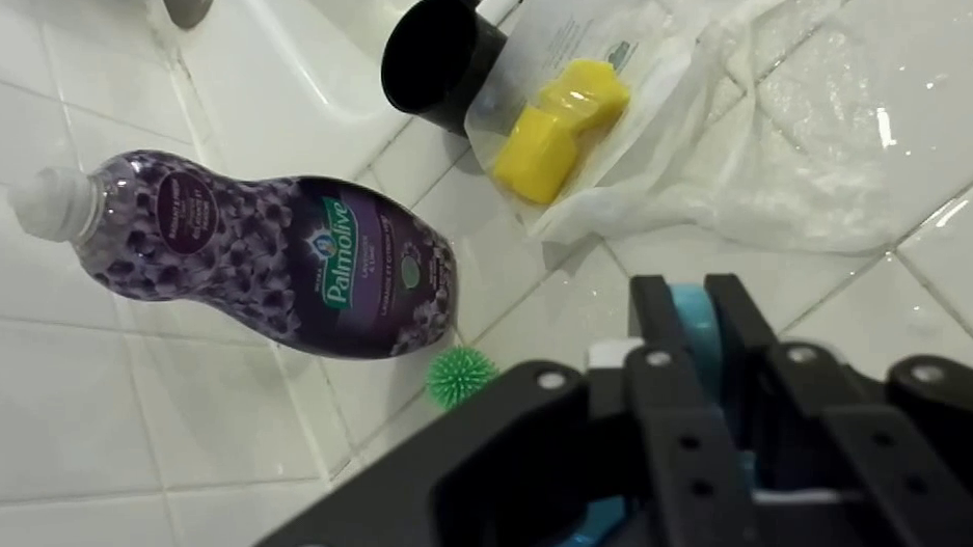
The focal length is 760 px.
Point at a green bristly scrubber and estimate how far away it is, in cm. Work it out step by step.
Location: (459, 375)
Edge pixels: (429, 392), (484, 355)
Apparent size = sqrt((484 - 429)^2 + (392 - 355)^2) = 66 px
True size: about 3.8 cm
Distance from the camera = focal length * true size / apparent size = 760 * 3.8 / 66 = 43.8 cm
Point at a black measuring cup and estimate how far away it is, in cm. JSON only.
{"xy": [446, 45], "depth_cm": 47.8}
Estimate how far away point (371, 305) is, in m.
0.423
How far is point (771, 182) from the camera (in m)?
0.385
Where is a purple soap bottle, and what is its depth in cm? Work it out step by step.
Location: (293, 250)
Edge pixels: (16, 215), (455, 288)
Apparent size = sqrt((455 - 16)^2 + (288 - 215)^2) = 445 px
True size: about 23.6 cm
Distance from the camera = focal length * true size / apparent size = 760 * 23.6 / 445 = 40.3 cm
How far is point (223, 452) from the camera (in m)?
0.466
